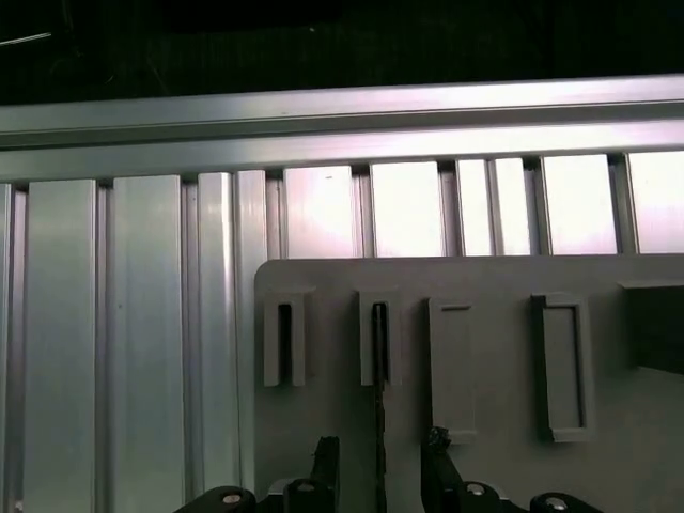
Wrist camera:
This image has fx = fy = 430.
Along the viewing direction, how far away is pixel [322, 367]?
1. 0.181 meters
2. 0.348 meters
1

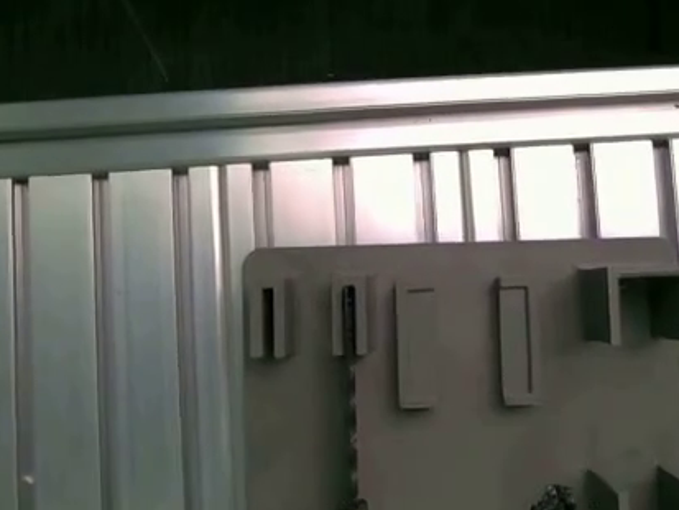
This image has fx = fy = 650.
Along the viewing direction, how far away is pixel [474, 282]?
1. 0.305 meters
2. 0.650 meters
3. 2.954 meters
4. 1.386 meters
1

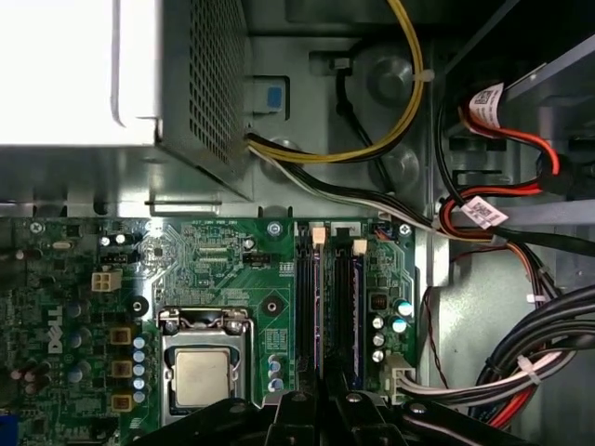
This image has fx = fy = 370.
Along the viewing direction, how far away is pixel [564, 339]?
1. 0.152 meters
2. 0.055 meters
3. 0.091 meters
1

